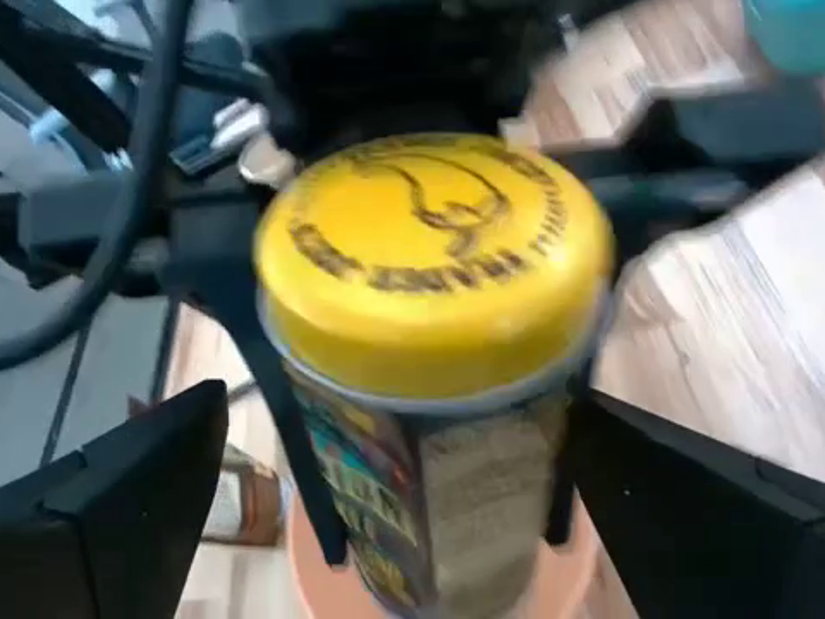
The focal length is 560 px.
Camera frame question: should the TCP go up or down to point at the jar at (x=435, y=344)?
up
